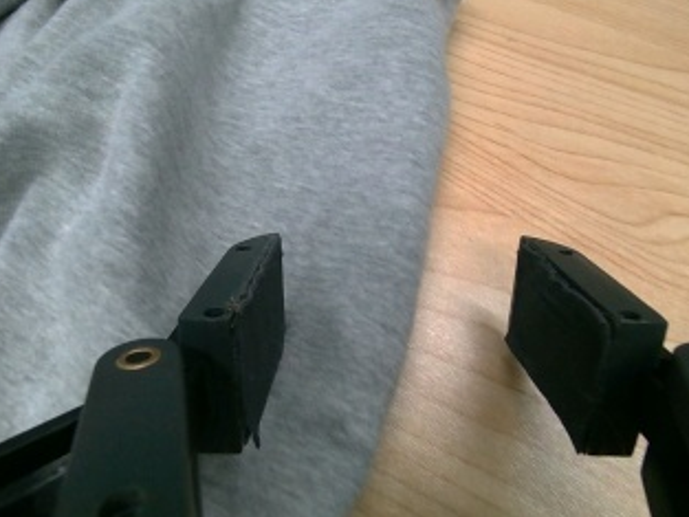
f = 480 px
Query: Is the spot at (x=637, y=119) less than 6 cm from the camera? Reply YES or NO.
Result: NO
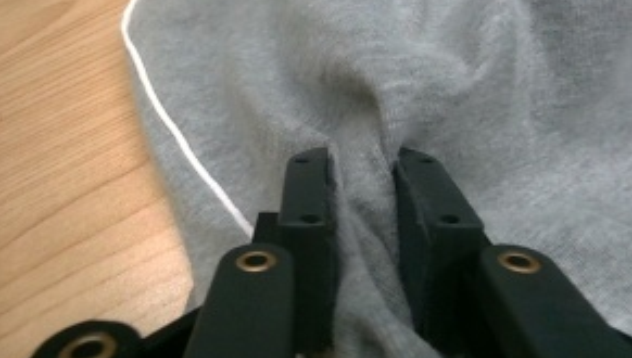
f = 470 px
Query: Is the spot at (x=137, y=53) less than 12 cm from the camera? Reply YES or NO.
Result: NO
